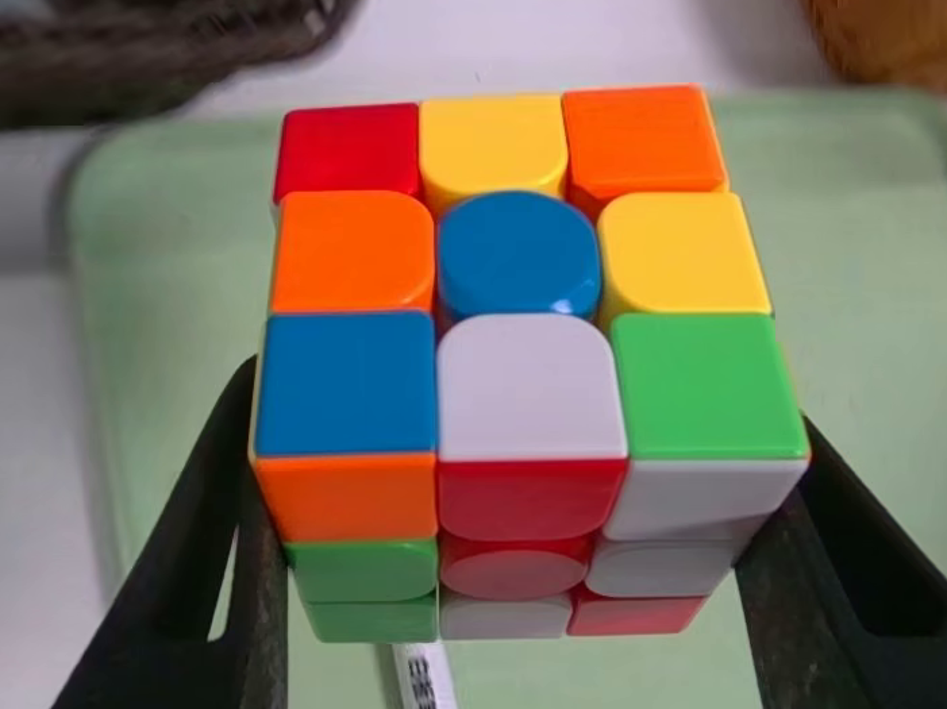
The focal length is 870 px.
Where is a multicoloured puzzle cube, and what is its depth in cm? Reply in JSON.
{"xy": [528, 440], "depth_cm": 9.3}
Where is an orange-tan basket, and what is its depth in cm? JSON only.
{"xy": [912, 29], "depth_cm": 33.6}
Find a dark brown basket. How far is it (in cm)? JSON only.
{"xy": [143, 26], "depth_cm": 19.3}
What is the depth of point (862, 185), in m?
0.381
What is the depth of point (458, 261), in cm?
10.4
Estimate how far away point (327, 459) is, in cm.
9.2
